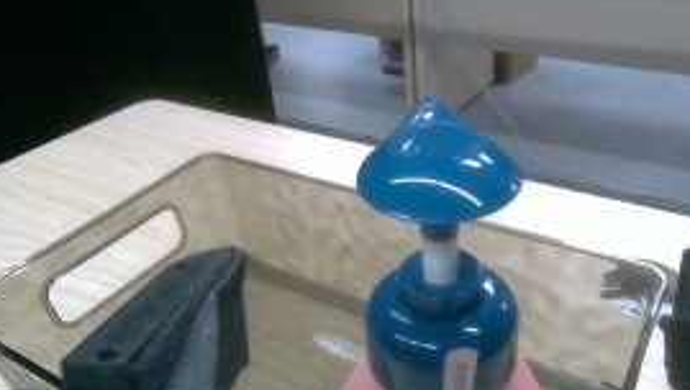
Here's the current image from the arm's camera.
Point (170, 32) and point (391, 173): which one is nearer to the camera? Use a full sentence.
Of point (170, 32) and point (391, 173), nearest the camera position is point (391, 173).
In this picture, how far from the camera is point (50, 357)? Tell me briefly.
The depth of point (50, 357) is 28.7 cm.
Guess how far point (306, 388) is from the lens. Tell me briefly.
Point (306, 388) appears at a camera distance of 28.0 cm.
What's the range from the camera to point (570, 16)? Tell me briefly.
The camera's distance to point (570, 16) comes out to 143.0 cm.
